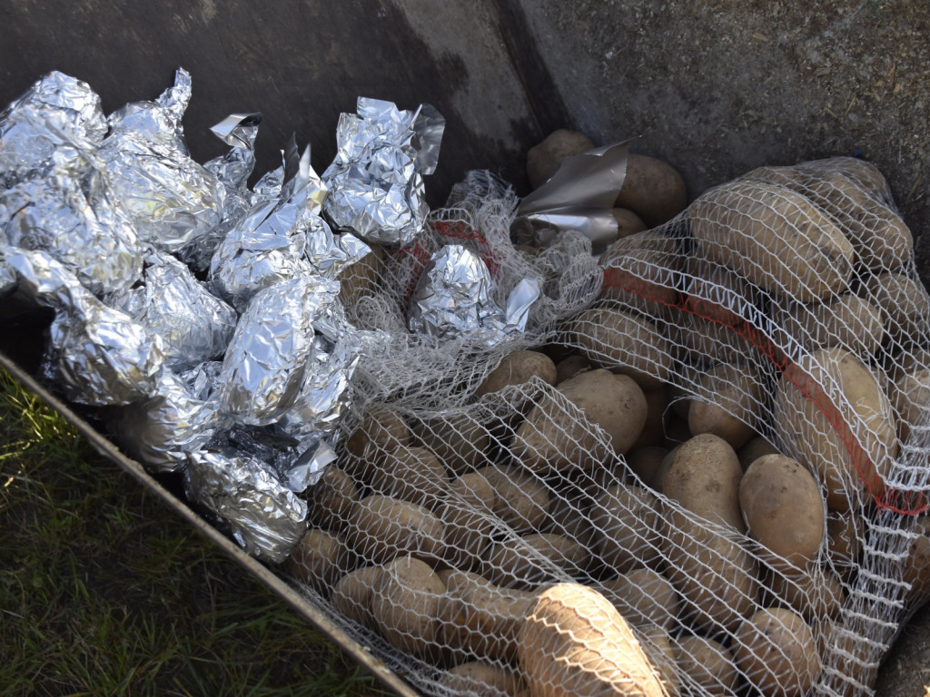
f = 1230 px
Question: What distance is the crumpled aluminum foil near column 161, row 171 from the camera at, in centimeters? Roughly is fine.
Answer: 75

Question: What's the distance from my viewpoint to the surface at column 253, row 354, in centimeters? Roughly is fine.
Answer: 70

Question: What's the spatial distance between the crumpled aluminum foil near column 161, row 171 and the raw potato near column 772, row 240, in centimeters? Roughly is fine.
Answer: 38

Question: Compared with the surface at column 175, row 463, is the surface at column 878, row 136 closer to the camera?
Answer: No

